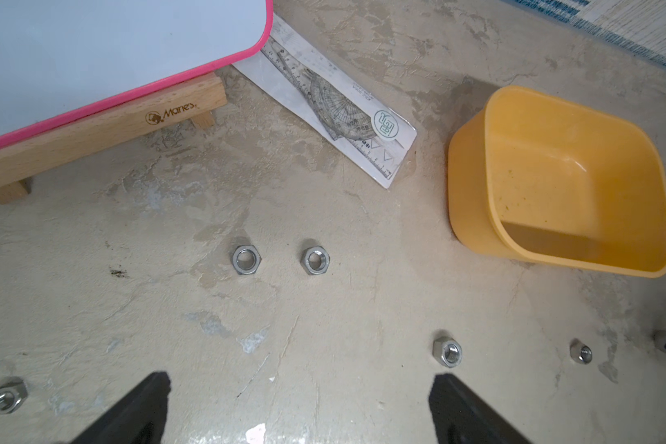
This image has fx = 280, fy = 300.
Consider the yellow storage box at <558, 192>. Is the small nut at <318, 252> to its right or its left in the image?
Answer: Left
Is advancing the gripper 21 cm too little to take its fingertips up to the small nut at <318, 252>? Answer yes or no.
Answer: No
